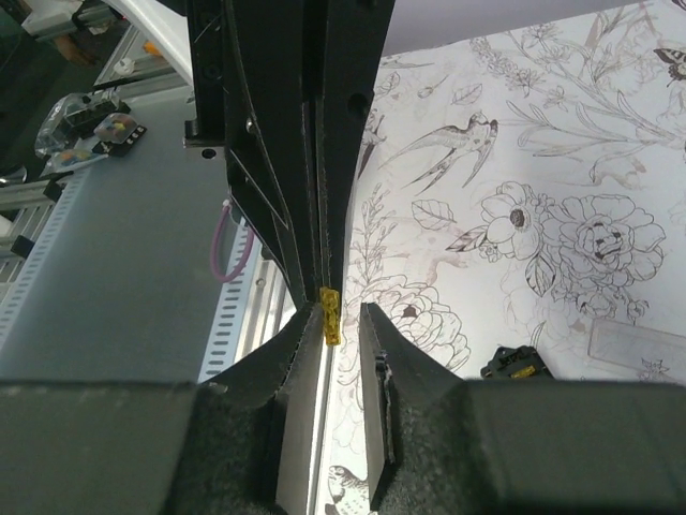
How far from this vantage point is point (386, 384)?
0.08 m

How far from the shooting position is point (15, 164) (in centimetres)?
87.5

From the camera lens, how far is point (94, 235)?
0.65m

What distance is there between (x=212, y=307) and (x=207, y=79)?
0.39 metres

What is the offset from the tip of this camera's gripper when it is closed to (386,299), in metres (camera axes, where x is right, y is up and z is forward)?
(0.048, -0.024, 0.299)

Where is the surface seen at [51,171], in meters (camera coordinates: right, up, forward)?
(-0.547, 0.164, 0.773)

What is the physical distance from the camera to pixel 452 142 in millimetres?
530

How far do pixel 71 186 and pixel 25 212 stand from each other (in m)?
0.12

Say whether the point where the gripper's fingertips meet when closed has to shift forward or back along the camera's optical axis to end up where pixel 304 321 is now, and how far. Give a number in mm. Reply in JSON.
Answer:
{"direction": "back", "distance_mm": 32}

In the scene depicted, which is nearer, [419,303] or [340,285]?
[340,285]

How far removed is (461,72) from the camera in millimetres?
589

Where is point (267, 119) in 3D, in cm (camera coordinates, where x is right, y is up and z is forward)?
(-2.6, 4.6, 13.8)

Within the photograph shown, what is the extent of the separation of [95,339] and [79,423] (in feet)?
1.97

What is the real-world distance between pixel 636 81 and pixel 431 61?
0.869 feet

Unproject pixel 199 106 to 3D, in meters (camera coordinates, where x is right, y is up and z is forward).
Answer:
(-0.060, 0.063, 0.172)

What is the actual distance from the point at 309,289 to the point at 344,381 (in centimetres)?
28.4

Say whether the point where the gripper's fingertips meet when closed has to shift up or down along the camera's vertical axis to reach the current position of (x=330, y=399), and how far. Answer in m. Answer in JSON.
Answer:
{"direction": "down", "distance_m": 0.119}

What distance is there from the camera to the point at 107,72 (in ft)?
3.00

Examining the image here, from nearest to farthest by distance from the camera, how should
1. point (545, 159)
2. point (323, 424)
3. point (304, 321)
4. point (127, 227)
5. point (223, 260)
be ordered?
point (304, 321) → point (323, 424) → point (545, 159) → point (223, 260) → point (127, 227)

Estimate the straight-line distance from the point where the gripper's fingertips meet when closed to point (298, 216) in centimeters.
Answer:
3.5

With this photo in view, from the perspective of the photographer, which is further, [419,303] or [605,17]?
[605,17]

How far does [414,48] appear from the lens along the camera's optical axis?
2.161 feet

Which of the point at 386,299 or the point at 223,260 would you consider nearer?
the point at 386,299

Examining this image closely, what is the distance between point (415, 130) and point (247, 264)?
0.923 ft

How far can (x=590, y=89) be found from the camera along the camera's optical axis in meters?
0.51

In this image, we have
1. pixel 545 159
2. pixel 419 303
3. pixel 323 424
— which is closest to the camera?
pixel 323 424

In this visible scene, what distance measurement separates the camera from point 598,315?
0.38 m
